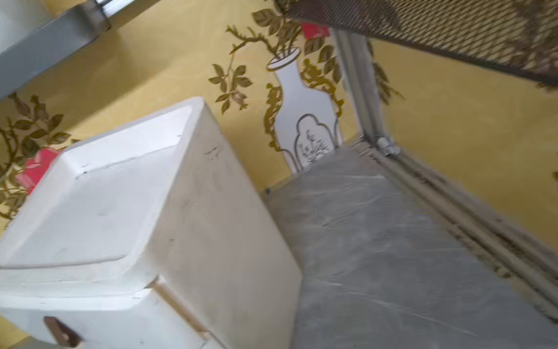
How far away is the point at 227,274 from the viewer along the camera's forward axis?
33.6 cm

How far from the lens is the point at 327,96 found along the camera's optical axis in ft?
2.182

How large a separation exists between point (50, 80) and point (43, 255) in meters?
0.304

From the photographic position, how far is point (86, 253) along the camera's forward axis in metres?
0.264

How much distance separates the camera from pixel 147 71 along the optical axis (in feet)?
1.718

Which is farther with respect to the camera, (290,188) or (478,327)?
(290,188)

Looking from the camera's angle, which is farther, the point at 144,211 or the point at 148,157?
the point at 148,157

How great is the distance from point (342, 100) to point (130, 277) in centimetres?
54.8

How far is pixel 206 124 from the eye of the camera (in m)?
0.351

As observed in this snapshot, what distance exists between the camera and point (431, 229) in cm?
48.9

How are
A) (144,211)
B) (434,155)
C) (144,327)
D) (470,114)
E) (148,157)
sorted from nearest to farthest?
(144,327) → (144,211) → (148,157) → (470,114) → (434,155)

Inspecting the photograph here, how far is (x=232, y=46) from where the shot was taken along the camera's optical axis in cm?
56.2

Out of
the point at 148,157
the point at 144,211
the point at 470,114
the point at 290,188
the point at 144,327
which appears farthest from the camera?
the point at 290,188

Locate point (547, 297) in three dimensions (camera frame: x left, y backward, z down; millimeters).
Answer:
(-282, -387, 123)

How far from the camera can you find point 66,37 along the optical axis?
0.313m

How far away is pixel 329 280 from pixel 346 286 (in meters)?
0.024

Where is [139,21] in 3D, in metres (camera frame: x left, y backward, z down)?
(0.217, -0.494, -0.220)

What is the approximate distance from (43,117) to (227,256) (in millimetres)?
395

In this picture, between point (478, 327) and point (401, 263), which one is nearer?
point (478, 327)

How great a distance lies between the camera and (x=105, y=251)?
10.05 inches

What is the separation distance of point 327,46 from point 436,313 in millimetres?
441

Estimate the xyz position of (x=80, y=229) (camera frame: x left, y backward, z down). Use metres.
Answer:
(0.195, -0.299, 0.050)
